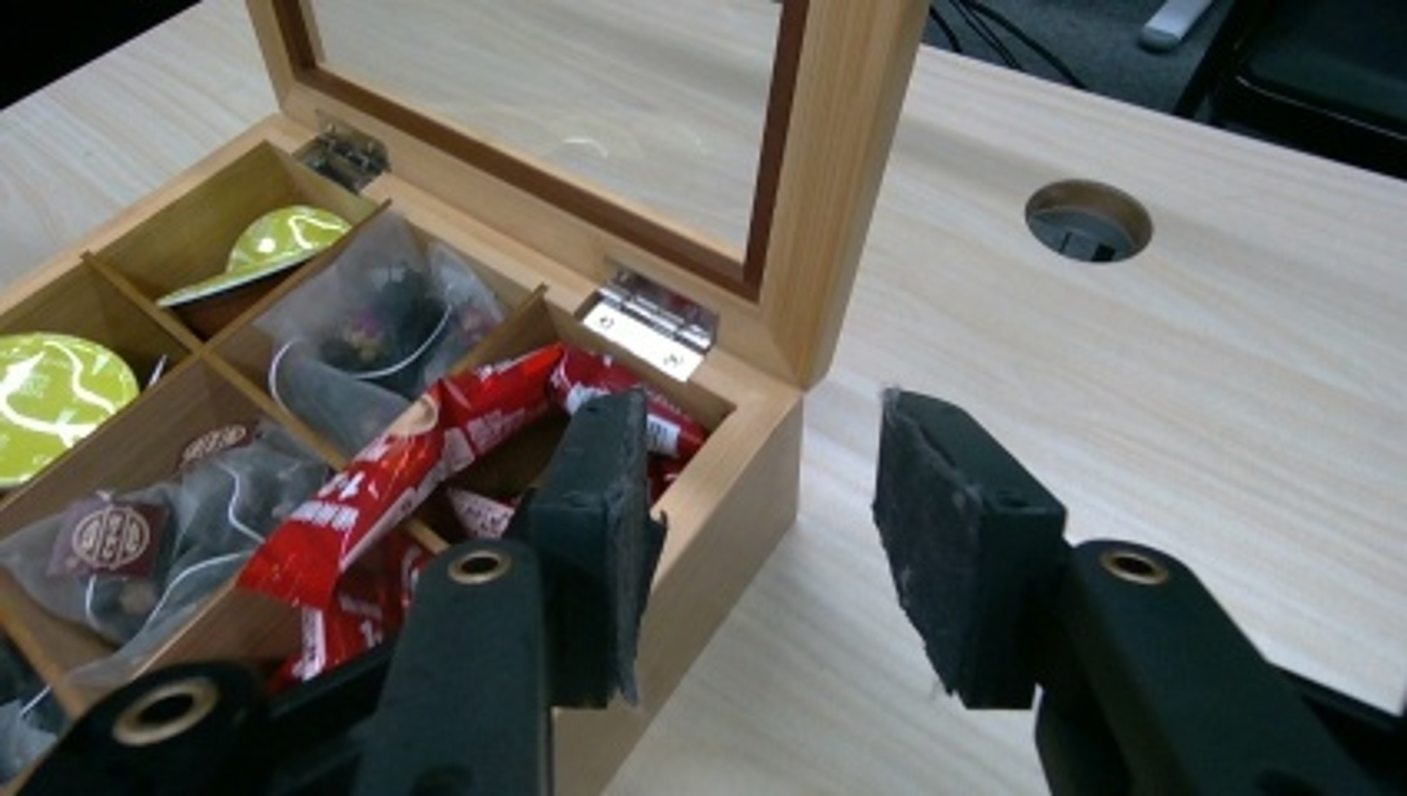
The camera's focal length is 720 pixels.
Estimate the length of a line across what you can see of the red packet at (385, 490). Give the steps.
Real size: about 8.4 cm
Endpoints: (270, 593), (547, 346)
Size in pixels = sqrt((547 - 270)^2 + (593 - 346)^2) = 371 px
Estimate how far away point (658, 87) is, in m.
0.378
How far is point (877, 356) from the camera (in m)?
0.272
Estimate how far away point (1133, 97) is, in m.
1.295
